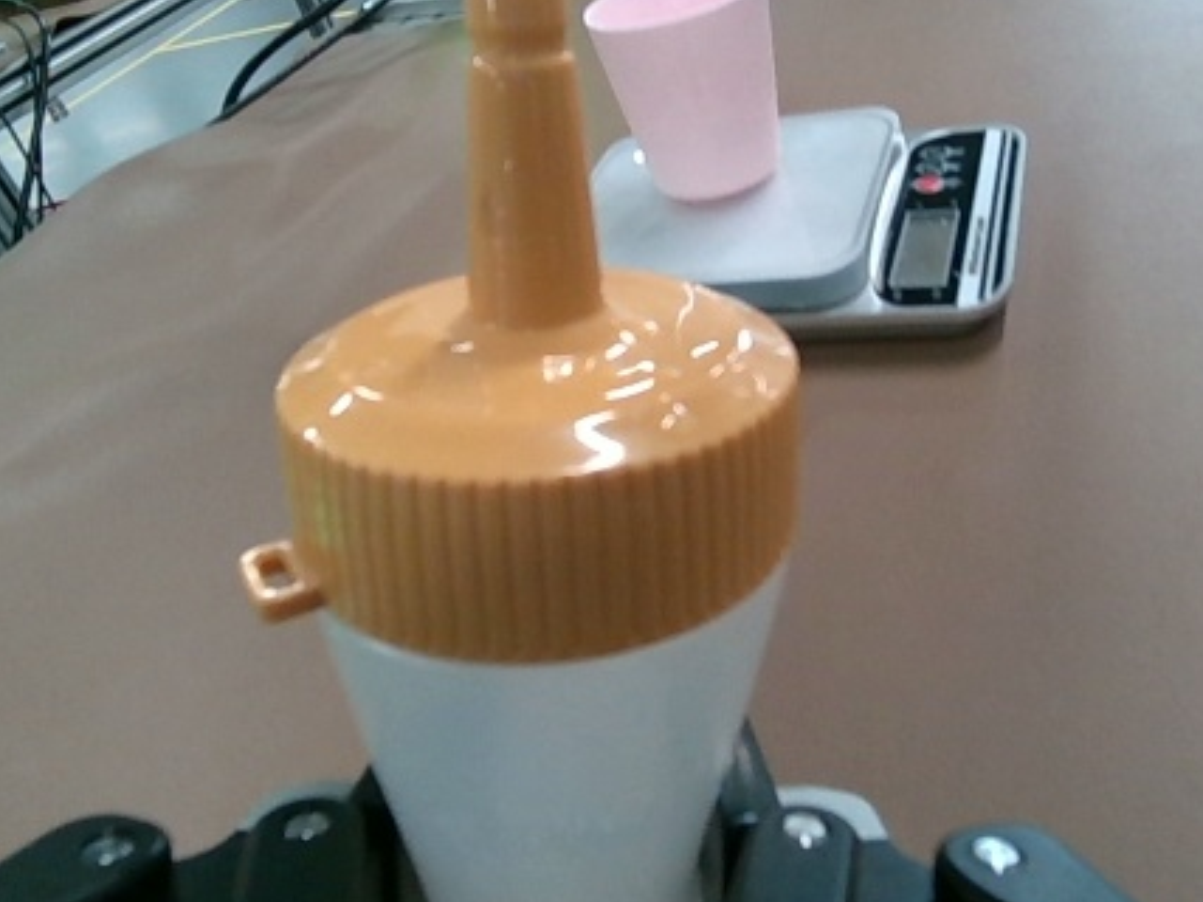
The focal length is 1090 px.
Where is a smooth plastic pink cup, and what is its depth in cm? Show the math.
Position in the image: (683, 32)
Endpoints: (612, 90), (774, 72)
Size in the image = √((774 - 612)² + (90 - 72)²) = 163 px
True size ≈ 6.7 cm
Distance = focal length × true size / size in the image = 1090 × 6.7 / 163 = 44.8 cm
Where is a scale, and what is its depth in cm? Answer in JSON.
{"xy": [883, 229], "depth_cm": 44.0}
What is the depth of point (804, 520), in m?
0.356
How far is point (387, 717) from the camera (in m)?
0.103
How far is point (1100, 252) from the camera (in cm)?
43.3
